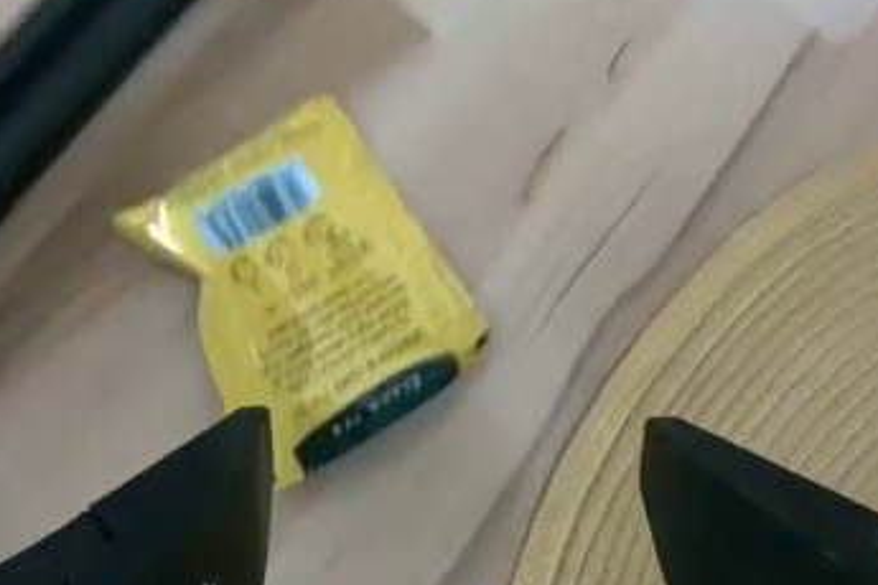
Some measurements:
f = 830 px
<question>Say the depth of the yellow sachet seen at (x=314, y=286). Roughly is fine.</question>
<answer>Around 19 cm.</answer>
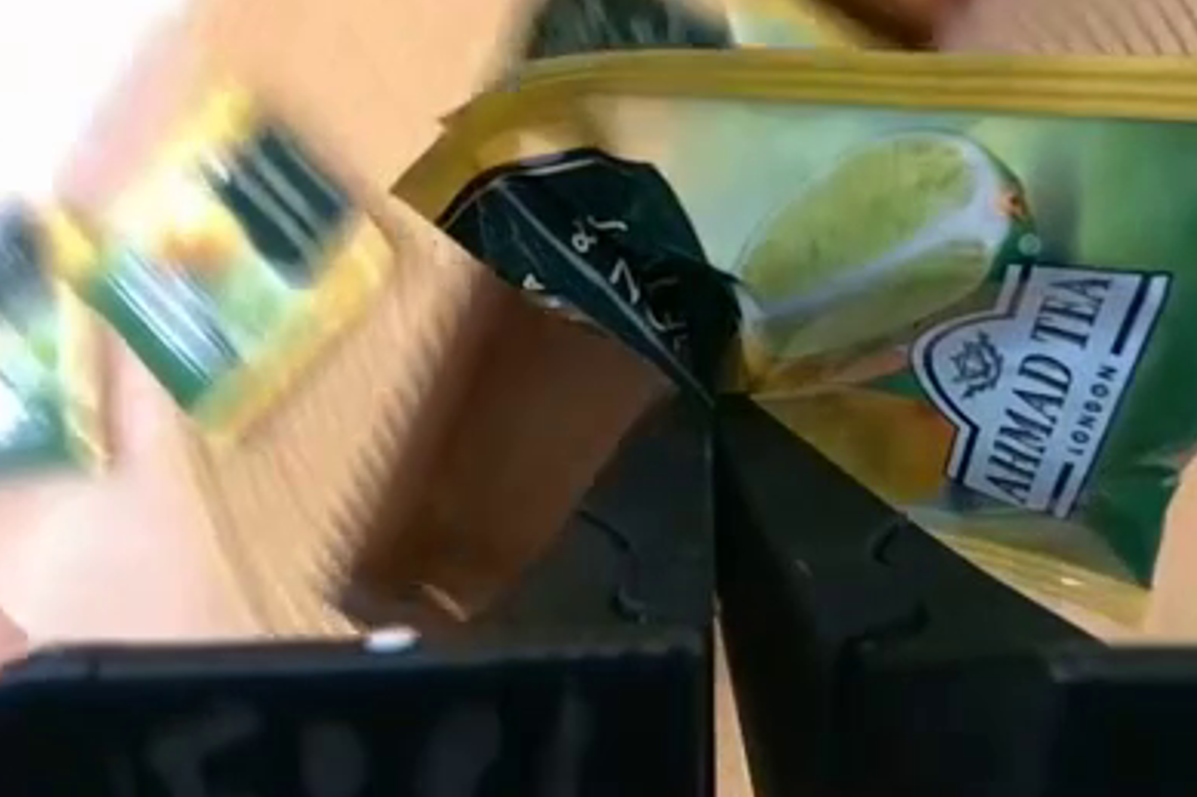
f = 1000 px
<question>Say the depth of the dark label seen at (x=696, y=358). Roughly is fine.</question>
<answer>Around 11 cm.</answer>
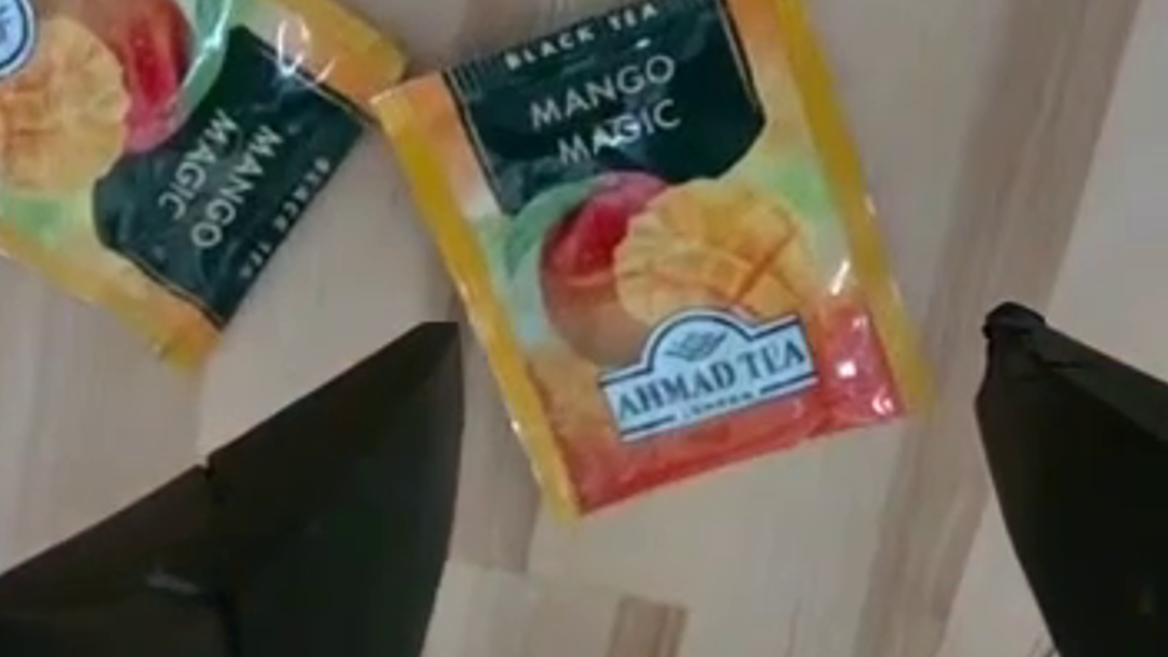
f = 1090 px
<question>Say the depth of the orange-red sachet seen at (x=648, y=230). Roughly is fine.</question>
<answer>Around 17 cm.</answer>
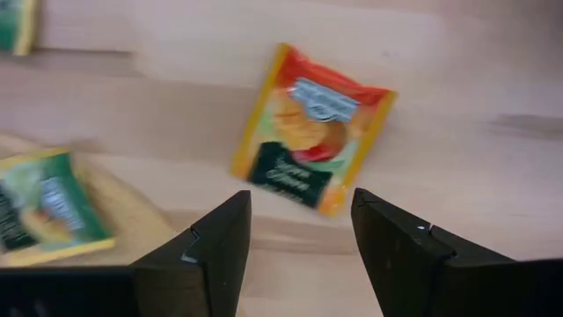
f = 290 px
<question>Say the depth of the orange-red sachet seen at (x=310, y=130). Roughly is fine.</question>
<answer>Around 15 cm.</answer>
